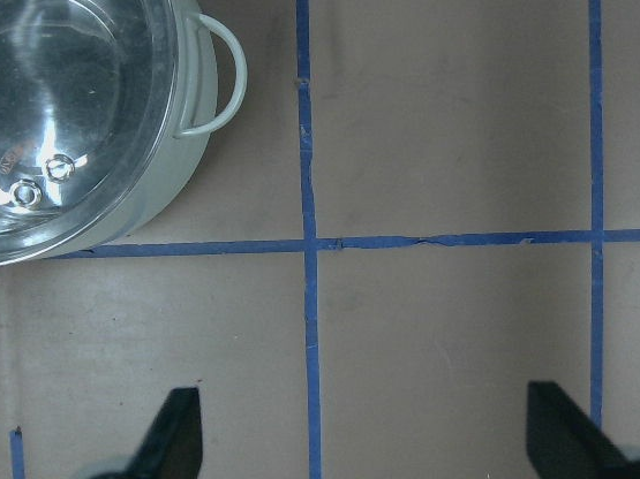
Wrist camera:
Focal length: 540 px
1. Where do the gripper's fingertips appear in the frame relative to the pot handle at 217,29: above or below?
below
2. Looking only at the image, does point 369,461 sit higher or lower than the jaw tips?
lower
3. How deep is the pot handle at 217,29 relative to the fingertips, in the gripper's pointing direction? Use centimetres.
16.1 centimetres
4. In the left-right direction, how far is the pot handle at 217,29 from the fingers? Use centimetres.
left by 7.1 centimetres
